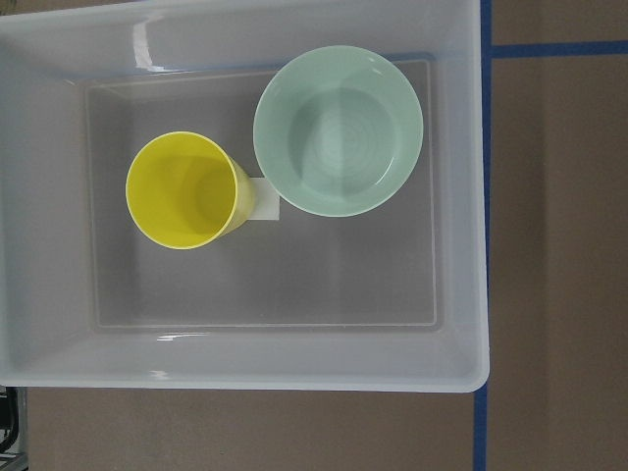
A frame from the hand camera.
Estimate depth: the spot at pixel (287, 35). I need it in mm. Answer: Roughly 319mm
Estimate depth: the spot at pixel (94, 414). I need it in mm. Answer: Roughly 401mm
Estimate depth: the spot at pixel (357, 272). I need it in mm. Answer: Roughly 367mm
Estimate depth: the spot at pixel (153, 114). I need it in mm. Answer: Roughly 384mm
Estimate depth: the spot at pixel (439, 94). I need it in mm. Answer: Roughly 355mm
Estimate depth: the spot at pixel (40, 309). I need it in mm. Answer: Roughly 341mm
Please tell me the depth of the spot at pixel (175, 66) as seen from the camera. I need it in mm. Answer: Roughly 364mm
